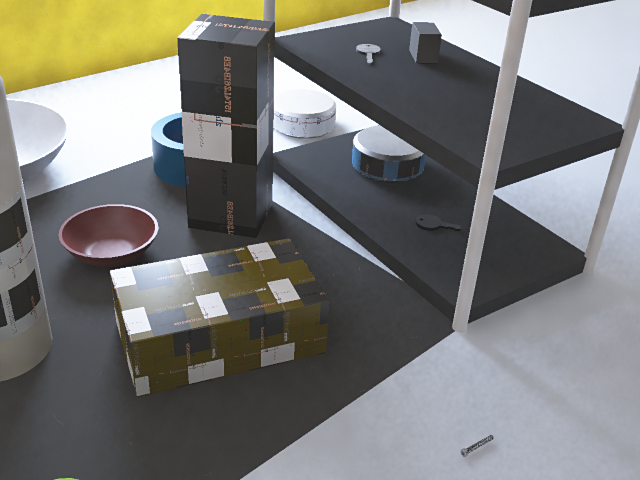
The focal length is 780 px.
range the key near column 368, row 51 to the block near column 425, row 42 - 6.2 cm.
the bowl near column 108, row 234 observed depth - 79.6 cm.
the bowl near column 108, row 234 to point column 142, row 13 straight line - 48.7 cm.
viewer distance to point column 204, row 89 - 72.9 cm.
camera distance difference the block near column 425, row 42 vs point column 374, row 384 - 15.3 cm.
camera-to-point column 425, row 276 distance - 74.2 cm.
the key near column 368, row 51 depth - 82.3 cm.
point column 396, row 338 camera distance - 69.3 cm.
